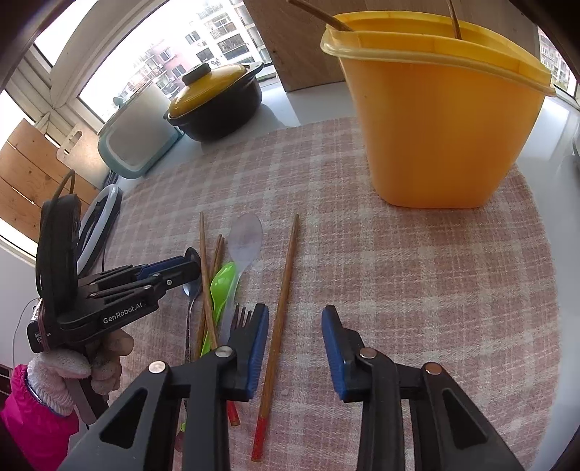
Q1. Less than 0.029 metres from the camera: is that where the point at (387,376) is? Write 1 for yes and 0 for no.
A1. 0

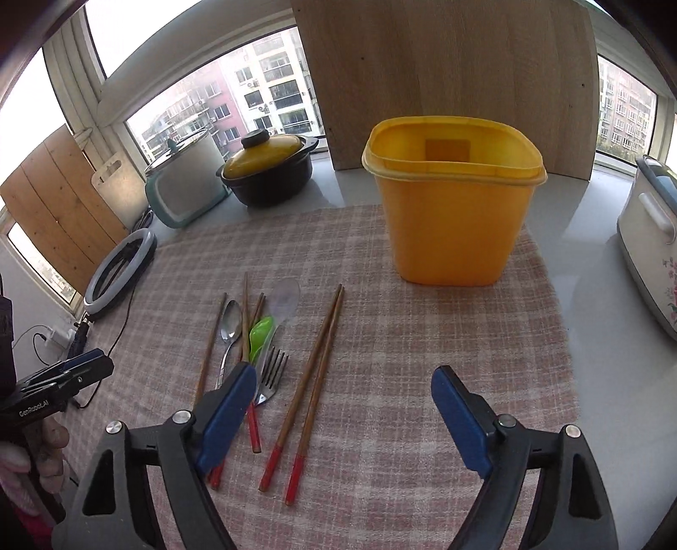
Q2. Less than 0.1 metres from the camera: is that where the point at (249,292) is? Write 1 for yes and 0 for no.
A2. 0

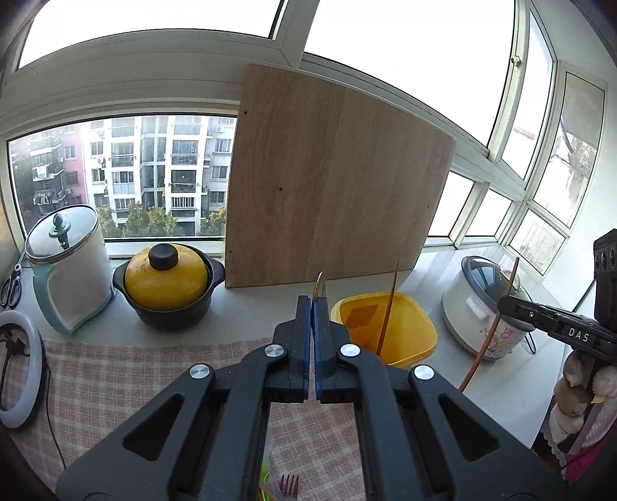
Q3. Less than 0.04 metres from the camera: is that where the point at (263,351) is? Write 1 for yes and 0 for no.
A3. 0

